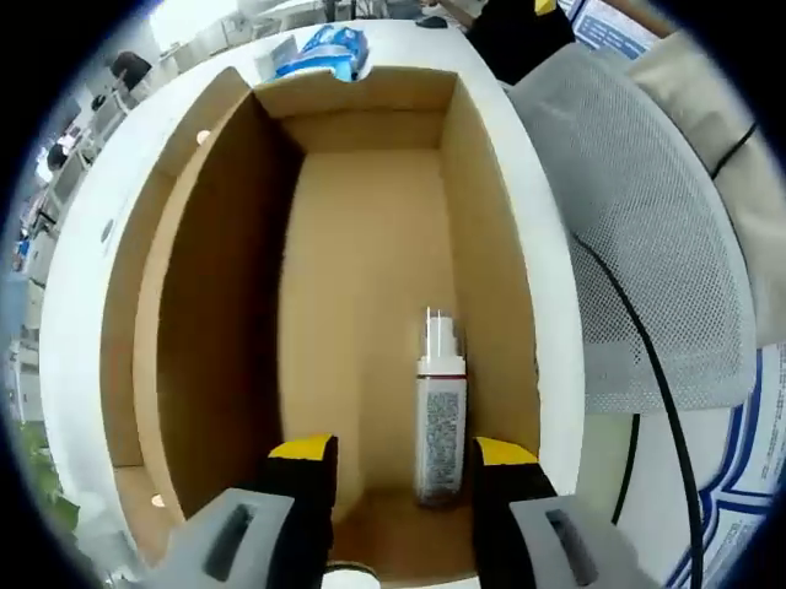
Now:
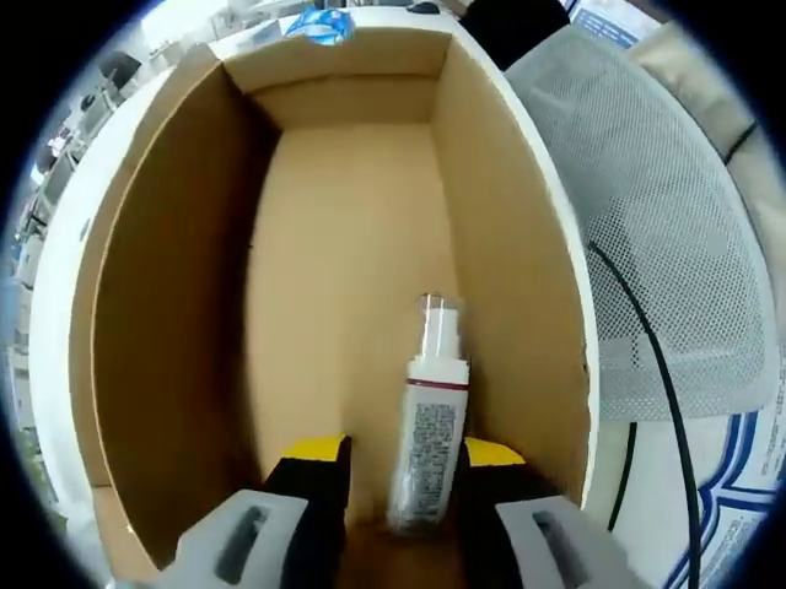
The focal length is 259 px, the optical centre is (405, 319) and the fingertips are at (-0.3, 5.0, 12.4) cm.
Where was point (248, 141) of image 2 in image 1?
[276, 163]
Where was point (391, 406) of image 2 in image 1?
[403, 397]
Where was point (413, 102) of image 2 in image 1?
[423, 131]
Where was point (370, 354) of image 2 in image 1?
[383, 355]
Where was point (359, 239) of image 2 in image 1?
[375, 257]
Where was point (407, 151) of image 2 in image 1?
[417, 176]
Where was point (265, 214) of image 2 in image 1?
[294, 231]
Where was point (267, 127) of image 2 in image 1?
[293, 149]
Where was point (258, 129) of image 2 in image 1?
[284, 151]
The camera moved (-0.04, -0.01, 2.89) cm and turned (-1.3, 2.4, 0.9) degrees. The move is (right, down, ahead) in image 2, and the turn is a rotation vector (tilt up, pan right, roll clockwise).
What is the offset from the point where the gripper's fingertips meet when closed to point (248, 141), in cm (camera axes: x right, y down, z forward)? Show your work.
Match in image 1: (276, 163)
Lens distortion: too large to triangulate
Estimated depth ≈ 13.2 cm
Right of the camera ≈ -11.7 cm
Down from the camera ≈ -13.3 cm
From the fingertips = (right, down, depth) - fingertips = (-11.7, -13.3, 13.2) - (-0.3, 5.0, 12.4) = (-11.4, -18.3, 0.8) cm
Between the fingers? no
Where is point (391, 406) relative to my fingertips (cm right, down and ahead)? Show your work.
Match in image 1: (403, 397)
Lens distortion: small
Without the rotation = (403, 397) rotated by (1.3, -2.4, -0.9) degrees = (393, 391)
Disparity in y = 391 - 406 = -15 px
Pixels from centre = 391 - 319 = 72 px
Depth = (focal length * move down - pixels from centre * move ahead) / disparity = (259 * (-0.01) - 72 * 2.89) / (-15) = (-2.59 - 208.08) / (-15) = -210.67 / (-15) = 14.0 cm
Right of the camera ≈ -0.8 cm
Down from the camera ≈ 4.9 cm
From the fingertips = (right, down, depth) - fingertips = (-0.8, 4.9, 14.0) - (-0.3, 5.0, 12.4) = (-0.5, -0.1, 1.6) cm
Between the fingers? no
